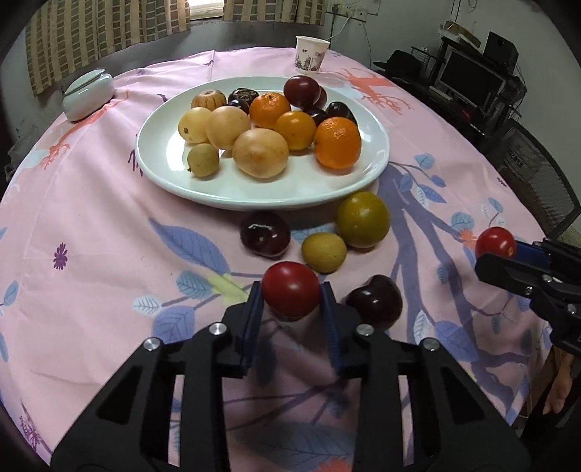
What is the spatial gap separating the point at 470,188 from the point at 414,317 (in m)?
0.206

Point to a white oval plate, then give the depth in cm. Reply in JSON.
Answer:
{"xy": [374, 156], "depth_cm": 19.0}

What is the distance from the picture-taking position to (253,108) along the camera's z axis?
8.16 inches

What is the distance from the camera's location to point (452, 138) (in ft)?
0.931

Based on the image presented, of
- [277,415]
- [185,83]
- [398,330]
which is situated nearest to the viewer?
[277,415]

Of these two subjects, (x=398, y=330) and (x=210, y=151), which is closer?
(x=398, y=330)

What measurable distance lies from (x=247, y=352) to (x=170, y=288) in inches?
3.14

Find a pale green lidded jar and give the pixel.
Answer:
(87, 94)

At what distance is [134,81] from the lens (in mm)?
357

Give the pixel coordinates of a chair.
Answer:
(537, 182)

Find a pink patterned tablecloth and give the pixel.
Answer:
[91, 236]

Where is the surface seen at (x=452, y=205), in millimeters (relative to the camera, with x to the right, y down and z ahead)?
(179, -27, 198)

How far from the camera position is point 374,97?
32.8 centimetres

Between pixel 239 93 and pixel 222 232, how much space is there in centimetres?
18.9

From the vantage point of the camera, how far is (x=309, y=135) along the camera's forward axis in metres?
0.186

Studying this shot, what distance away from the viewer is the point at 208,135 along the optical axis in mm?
174

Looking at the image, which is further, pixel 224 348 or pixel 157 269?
pixel 157 269

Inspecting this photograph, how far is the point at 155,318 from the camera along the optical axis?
11.2cm

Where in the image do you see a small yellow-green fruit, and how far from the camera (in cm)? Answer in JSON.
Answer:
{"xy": [324, 252], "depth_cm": 13.2}

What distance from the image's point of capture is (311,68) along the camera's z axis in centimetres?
37.8

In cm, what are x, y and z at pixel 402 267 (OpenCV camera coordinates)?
(8.4, 2.8, 15.2)

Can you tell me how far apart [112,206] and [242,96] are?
0.190 m

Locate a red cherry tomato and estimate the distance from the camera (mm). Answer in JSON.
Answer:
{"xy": [291, 289], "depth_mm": 108}
